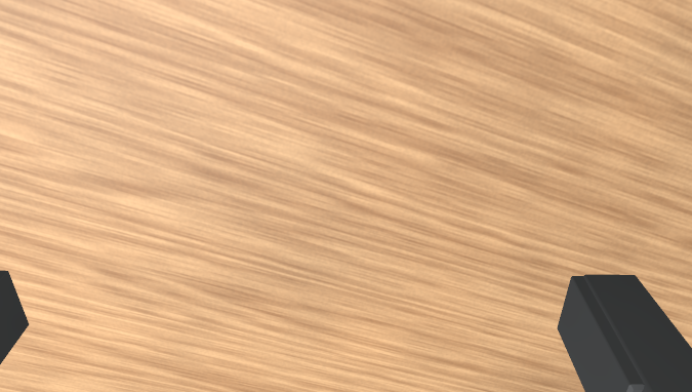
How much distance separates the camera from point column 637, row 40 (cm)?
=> 10.2 centimetres
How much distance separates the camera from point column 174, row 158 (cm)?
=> 11.6 centimetres
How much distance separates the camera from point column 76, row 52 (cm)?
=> 10.4 centimetres
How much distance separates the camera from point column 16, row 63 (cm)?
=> 10.5 centimetres
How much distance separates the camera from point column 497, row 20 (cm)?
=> 10.0 centimetres
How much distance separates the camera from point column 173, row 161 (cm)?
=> 11.6 centimetres
